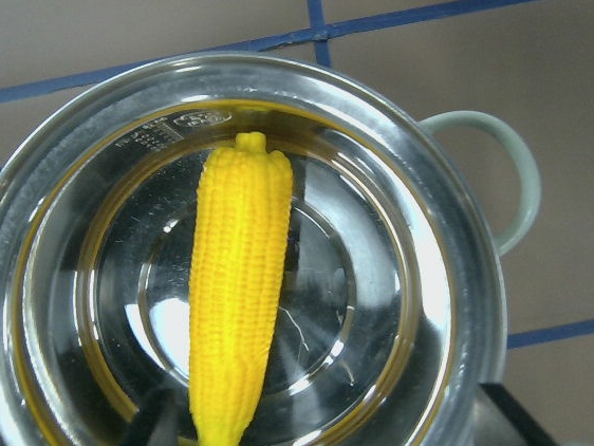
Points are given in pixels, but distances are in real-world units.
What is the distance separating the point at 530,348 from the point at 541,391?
0.032 meters

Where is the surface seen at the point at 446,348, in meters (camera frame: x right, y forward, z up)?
(0.070, 0.233, -0.059)

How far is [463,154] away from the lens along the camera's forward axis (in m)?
0.348

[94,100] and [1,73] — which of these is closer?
[94,100]

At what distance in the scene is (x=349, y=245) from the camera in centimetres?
30.1

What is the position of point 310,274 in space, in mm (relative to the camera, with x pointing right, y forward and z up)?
(8, 309, -32)

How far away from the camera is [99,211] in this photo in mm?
266

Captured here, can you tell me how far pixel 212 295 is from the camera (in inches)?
9.79

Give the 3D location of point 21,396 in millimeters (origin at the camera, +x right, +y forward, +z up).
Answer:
(-127, 223, -80)

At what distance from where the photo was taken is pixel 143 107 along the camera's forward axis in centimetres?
21.7

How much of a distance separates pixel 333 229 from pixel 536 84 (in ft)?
0.600

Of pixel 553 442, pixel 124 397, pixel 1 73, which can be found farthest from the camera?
pixel 1 73

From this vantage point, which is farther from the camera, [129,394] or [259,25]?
[259,25]

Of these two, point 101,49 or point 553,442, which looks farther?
point 101,49

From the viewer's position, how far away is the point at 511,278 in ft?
1.152

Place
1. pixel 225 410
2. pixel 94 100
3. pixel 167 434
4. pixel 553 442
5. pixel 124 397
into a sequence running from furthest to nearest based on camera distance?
pixel 124 397, pixel 225 410, pixel 94 100, pixel 167 434, pixel 553 442

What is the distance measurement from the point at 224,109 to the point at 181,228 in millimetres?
103

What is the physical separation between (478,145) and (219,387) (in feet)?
0.780

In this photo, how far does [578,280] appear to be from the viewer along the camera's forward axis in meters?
0.352

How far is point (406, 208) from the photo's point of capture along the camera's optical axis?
0.804ft

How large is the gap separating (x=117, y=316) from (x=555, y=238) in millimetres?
300

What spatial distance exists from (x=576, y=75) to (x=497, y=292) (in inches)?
8.67

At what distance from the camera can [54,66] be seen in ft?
1.115
